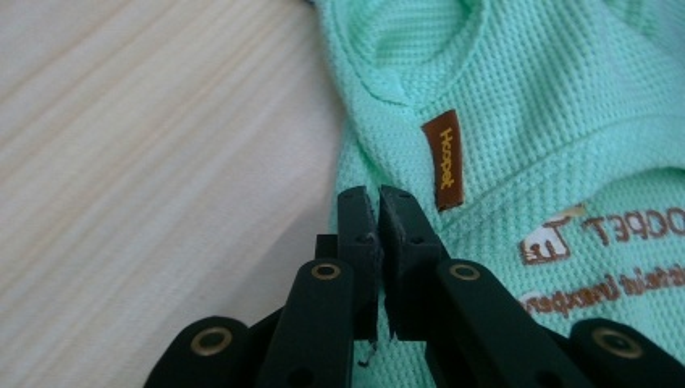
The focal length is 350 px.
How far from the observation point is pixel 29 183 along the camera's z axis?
117 mm

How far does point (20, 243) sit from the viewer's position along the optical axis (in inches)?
4.39

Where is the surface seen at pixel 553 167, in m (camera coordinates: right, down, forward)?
(0.057, -0.007, 0.094)

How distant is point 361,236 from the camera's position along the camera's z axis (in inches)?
3.06

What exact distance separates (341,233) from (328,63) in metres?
0.064

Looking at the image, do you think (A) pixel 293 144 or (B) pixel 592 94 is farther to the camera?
(A) pixel 293 144

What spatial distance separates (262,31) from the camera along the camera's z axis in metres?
0.135

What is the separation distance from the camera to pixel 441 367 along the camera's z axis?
0.226ft

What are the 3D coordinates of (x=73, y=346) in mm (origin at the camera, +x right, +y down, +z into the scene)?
(-81, 46, 104)

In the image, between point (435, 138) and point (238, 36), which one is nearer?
point (435, 138)

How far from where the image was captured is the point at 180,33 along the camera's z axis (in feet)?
0.439

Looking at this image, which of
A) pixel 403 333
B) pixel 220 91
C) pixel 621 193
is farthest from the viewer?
pixel 220 91

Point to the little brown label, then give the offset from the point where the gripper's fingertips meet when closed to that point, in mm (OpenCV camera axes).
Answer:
[443,159], offset (20, -18, -12)

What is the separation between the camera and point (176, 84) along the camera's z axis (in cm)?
12.8

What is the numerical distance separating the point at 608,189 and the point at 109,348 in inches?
6.07

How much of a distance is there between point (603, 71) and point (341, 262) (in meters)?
0.093

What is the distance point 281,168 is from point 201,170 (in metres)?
0.028

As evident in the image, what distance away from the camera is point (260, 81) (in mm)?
129
